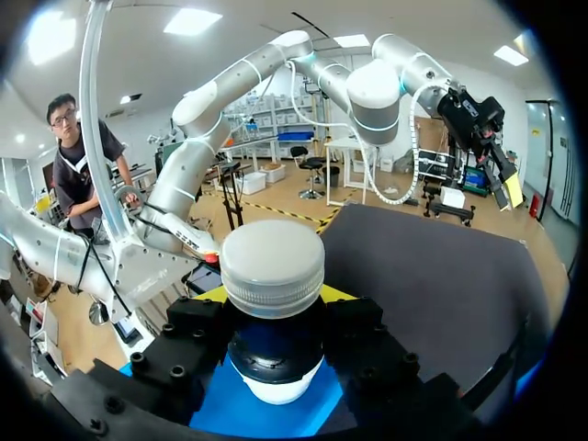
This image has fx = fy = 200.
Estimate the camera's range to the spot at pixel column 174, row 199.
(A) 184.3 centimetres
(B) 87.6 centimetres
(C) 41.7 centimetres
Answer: C
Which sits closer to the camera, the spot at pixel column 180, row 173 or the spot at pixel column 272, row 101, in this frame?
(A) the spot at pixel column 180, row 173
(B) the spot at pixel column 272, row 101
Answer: A
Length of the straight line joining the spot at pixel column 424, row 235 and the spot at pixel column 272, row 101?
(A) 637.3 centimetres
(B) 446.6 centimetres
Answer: B
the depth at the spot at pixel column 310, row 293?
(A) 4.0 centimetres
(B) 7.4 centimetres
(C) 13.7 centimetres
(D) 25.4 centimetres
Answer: B
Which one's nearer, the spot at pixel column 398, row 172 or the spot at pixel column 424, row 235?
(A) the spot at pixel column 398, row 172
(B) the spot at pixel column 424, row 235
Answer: B
